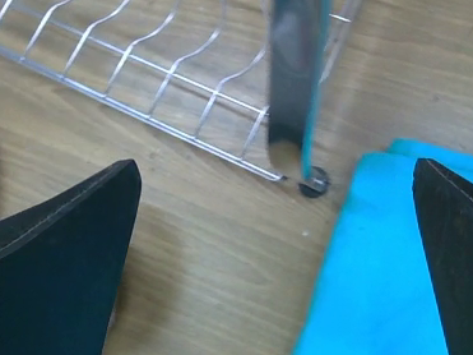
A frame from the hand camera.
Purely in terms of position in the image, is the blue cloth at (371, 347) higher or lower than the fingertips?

The blue cloth at (371, 347) is lower in the image.

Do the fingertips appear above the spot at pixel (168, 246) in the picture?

Yes.

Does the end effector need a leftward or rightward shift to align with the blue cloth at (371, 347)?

Right, as far as I can tell.

